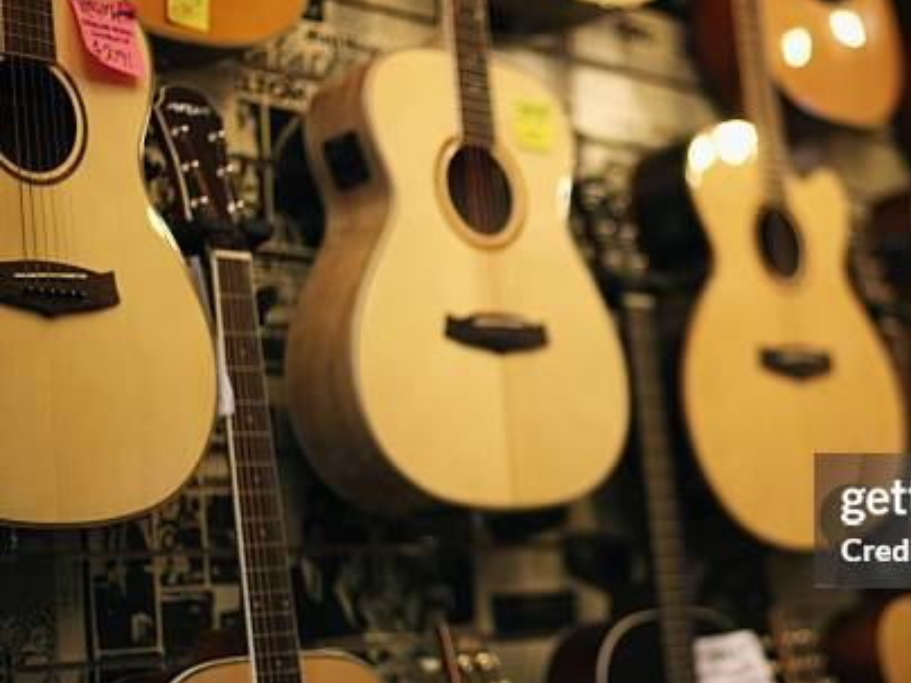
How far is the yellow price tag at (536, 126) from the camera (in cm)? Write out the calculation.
Edges: (533, 100), (533, 151)
True size ≈ 6.6 cm
Size in the image = 151 − 100 = 51 px
Focal length ≈ 1780 px
Distance = focal length × true size ÷ size in the image = 1780 × 6.6 ÷ 51 = 230.4 cm
